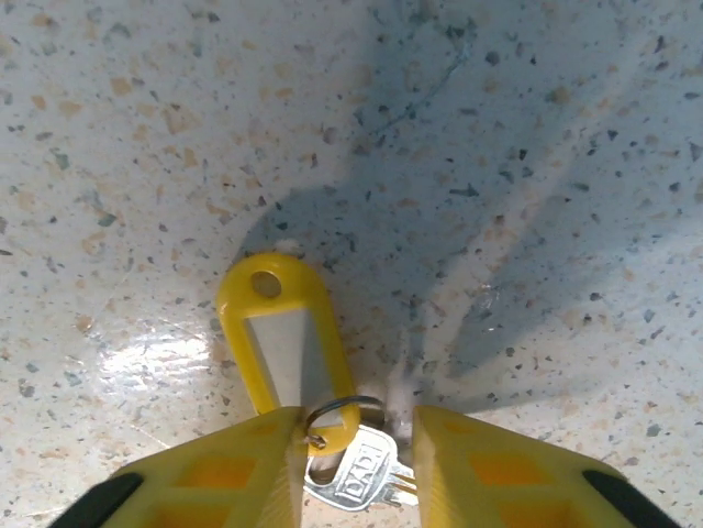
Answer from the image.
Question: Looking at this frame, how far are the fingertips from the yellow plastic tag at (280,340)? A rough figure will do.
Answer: About 1 inch from the yellow plastic tag at (280,340).

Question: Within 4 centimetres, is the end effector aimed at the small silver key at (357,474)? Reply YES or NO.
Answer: YES

